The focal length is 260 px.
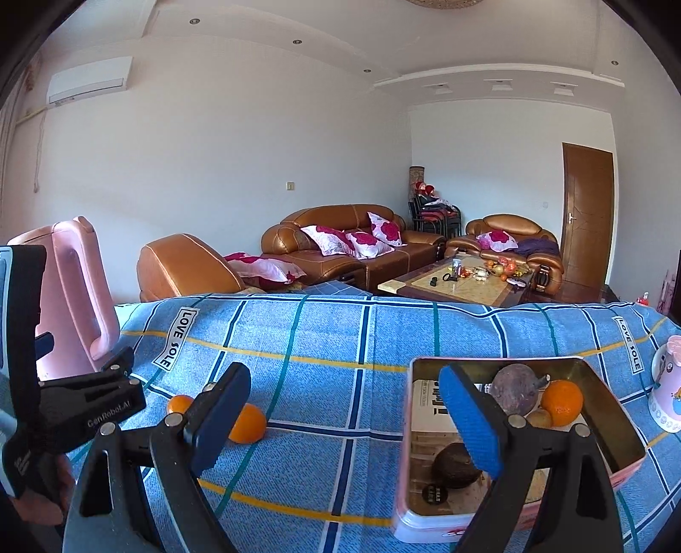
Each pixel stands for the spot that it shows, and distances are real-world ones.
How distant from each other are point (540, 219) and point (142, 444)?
4340mm

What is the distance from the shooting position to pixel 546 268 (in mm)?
2307

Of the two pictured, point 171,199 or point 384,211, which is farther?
point 384,211

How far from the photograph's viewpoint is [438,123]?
355.4cm

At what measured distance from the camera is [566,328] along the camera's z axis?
0.237 metres

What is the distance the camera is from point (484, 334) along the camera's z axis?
0.256m

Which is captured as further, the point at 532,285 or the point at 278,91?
the point at 532,285

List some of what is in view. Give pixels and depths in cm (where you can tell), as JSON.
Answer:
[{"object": "loose oranges", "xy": [249, 423], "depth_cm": 18.0}, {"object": "pink tin", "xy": [613, 409]}, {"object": "blue checked cloth", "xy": [324, 340], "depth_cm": 27.9}]

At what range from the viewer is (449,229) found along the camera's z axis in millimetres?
3558

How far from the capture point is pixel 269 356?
0.890ft

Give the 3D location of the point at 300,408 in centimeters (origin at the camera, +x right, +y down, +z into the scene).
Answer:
(-4.0, 10.8, 22.5)

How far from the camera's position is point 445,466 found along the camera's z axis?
0.138 meters

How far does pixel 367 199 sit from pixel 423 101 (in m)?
2.278

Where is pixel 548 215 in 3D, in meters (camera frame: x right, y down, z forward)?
(3.041, -1.150, 2.877)

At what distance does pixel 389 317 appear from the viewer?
28.7 centimetres

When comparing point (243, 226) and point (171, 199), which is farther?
point (243, 226)

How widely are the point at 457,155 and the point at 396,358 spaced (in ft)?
14.407

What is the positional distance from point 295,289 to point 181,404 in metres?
1.282
